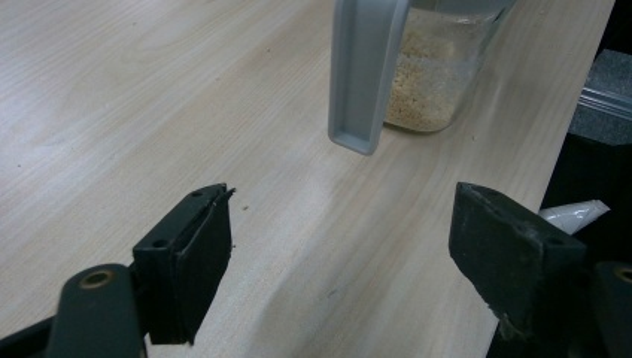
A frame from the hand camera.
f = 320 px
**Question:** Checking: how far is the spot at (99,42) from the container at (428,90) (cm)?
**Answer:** I get 23.0 centimeters.

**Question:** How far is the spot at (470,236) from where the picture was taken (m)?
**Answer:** Looks like 0.088 meters.

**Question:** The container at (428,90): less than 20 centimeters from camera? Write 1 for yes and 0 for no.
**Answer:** 1

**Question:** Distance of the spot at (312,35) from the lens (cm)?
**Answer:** I'd estimate 22.6 centimeters.

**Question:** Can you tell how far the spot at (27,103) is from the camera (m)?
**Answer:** It's about 0.198 meters away.

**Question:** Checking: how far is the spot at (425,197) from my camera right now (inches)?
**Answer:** The spot at (425,197) sits about 6.1 inches away.

